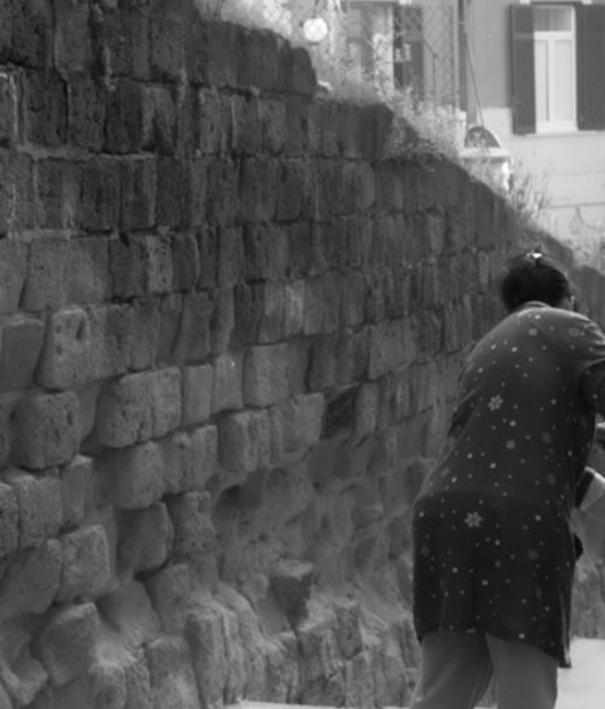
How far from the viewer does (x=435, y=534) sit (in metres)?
6.16

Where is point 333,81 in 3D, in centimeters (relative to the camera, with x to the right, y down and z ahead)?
(13, -114, 1014)

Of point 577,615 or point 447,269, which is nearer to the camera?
point 447,269

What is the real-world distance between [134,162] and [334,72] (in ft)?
7.32

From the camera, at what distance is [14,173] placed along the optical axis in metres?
7.41

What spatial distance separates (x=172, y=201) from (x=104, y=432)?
3.08 feet

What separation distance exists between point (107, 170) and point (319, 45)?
261cm

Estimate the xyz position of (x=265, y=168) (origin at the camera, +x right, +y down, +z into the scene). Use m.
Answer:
(-0.14, -0.72, 9.33)

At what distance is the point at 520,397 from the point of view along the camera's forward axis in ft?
20.3

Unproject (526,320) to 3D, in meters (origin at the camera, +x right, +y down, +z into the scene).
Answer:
(0.58, -0.09, 6.29)

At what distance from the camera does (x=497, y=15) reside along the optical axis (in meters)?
29.5

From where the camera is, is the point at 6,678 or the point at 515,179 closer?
the point at 6,678

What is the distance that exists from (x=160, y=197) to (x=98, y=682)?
170 centimetres

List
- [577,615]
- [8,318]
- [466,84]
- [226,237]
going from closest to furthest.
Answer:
[8,318] < [226,237] < [577,615] < [466,84]

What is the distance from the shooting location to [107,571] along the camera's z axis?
8.10m

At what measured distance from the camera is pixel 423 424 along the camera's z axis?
11.3m

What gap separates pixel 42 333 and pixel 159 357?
91cm

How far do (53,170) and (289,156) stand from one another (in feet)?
6.85

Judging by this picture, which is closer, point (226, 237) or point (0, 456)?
point (0, 456)

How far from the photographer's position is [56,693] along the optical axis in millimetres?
7780

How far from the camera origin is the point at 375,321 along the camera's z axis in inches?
416

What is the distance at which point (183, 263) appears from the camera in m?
8.57

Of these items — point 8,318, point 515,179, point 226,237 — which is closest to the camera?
point 8,318
